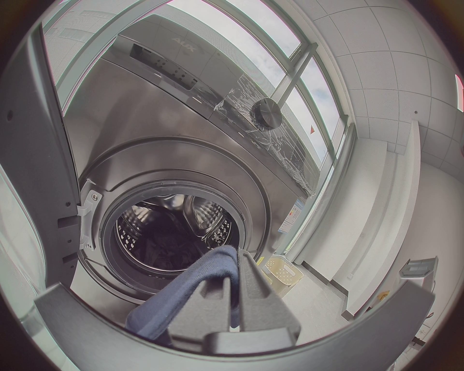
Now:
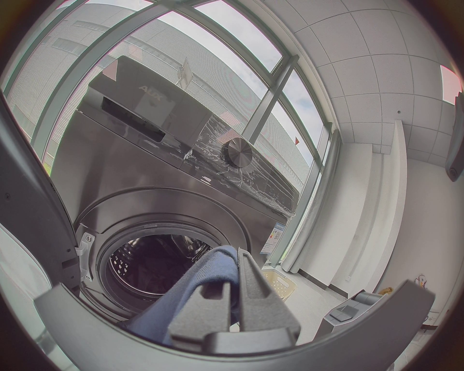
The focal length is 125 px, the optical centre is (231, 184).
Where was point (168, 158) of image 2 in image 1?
[197, 108]
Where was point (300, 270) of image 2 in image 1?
[304, 262]
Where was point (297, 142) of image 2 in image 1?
[312, 131]
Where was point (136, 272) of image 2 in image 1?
[144, 247]
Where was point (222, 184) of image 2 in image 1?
[251, 144]
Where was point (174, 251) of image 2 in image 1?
[185, 228]
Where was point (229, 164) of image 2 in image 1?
[259, 122]
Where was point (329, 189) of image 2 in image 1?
[341, 183]
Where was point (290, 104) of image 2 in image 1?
[308, 91]
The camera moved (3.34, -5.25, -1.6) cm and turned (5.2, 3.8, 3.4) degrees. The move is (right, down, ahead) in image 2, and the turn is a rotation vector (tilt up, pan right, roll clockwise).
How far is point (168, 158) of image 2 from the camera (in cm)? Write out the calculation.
Match in image 1: (197, 108)
Lens distortion: too large to triangulate
Depth ≈ 18.4 cm
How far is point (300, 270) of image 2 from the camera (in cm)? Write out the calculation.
Match in image 1: (304, 262)
Lens distortion: too large to triangulate
Depth ≈ 182.1 cm
